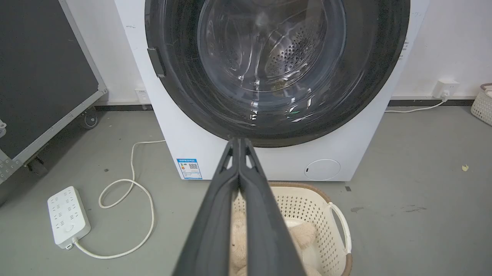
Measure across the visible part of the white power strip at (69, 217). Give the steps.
Physical span ≈ 11.4 cm
Edge pixels: (51, 224), (85, 212)
Apparent span = √((85 - 51)² + (224 - 212)²) = 36 px
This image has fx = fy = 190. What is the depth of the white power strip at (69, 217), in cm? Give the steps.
Distance = focal length × physical span / apparent span = 190 × 11.4 / 36 = 60.2 cm
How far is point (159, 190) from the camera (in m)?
0.691
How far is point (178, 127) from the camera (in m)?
0.530
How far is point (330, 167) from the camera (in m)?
0.599
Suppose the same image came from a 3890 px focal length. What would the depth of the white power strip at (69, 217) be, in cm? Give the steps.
Distance = focal length × physical span / apparent span = 3890 × 11.4 / 36 = 1231.8 cm
